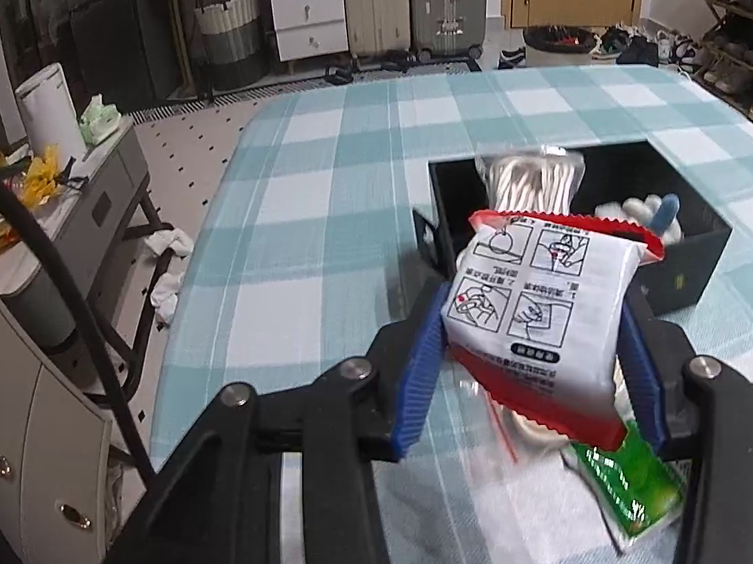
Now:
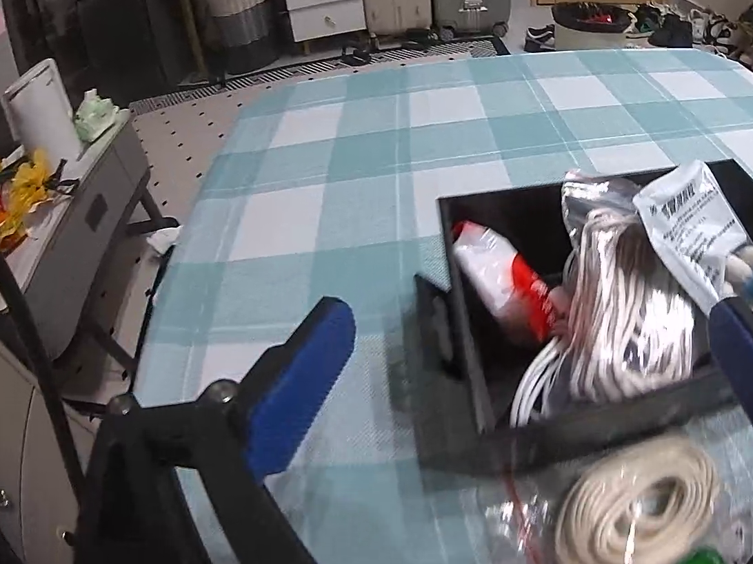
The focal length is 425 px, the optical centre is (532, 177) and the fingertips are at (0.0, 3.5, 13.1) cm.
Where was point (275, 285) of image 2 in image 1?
[296, 241]
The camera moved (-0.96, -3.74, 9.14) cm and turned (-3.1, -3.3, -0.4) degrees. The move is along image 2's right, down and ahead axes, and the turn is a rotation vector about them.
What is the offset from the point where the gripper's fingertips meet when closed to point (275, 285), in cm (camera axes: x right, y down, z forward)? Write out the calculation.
Match in image 1: (296, 241)
Lens distortion: too large to triangulate
Depth ≈ 23.6 cm
Right of the camera ≈ -16.9 cm
Down from the camera ≈ 7.1 cm
From the fingertips = (right, down, depth) − fingertips = (-16.9, 7.1, 23.6) − (0.0, 3.5, 13.1) = (-16.9, 3.6, 10.5) cm
Between the fingers? no
